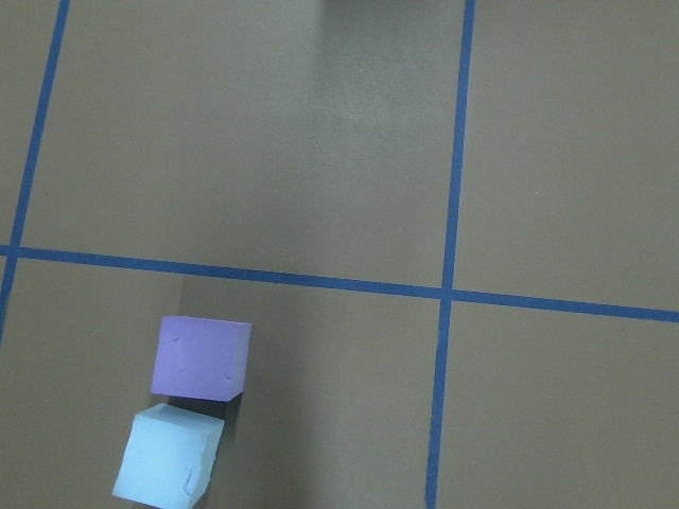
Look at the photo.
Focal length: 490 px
(1) Need depth of point [378, 344] from the camera. In cm, please. Tell me briefly.
Solution: The camera sees point [378, 344] at a depth of 44.0 cm.
(2) From where this photo was taken, how far away is point [346, 408]? In cm, please. Tell me briefly.
Solution: In camera coordinates, point [346, 408] has a depth of 43.2 cm.
(3) What distance is there between point [22, 435] and point [346, 408]? In cm, please. Tell me briefly.
Solution: The segment joining point [22, 435] and point [346, 408] has a length of 28.6 cm.
(4) distance camera point [22, 435]
In cm, please. Tell me briefly.
Solution: From where the picture was taken, point [22, 435] is about 42.9 cm away.
(5) Give me the direct distance from point [134, 348] to point [632, 234]. In cm, please. Tell me briefly.
Solution: Going straight from point [134, 348] to point [632, 234] covers 46.7 cm.
(6) How far is point [564, 89] away from point [378, 344]? In cm, please. Tell me briefly.
Solution: Point [378, 344] lies at a distance from point [564, 89] of about 30.3 cm.
